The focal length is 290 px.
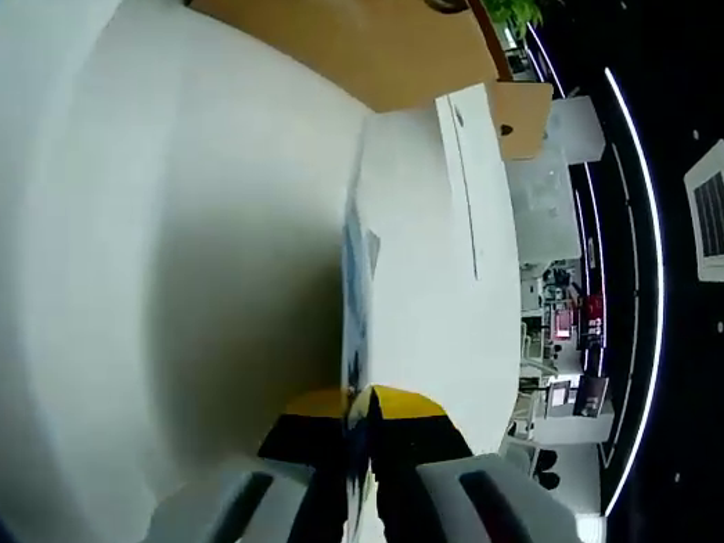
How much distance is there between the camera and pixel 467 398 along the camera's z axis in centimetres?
32.7

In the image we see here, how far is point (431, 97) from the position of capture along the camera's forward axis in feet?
0.550

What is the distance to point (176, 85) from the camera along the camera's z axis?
74 millimetres

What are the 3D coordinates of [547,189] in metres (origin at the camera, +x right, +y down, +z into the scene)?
(0.683, -0.288, 0.881)

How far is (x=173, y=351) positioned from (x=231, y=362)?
0.023 m

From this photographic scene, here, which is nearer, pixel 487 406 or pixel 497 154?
pixel 487 406

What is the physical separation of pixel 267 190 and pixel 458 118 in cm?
40.0

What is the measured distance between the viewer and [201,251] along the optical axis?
0.088m

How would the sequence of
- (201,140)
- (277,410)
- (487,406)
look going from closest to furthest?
1. (201,140)
2. (277,410)
3. (487,406)

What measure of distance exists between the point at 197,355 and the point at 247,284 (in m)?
0.033

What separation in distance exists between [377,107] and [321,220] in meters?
0.103

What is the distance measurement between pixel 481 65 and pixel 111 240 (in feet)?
0.637

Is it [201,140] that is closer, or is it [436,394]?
[201,140]

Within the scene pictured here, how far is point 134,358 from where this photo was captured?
0.214 feet

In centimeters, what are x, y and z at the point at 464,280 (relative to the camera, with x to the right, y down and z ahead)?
(11.9, 1.1, 32.6)

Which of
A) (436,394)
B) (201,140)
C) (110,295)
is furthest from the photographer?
(436,394)

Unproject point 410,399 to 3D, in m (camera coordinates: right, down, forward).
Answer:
(0.017, 0.046, 0.096)

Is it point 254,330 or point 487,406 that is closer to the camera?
point 254,330

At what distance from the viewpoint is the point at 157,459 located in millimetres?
63

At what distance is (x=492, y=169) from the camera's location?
585 mm

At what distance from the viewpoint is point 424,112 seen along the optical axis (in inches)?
10.77

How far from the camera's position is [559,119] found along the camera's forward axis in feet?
13.611
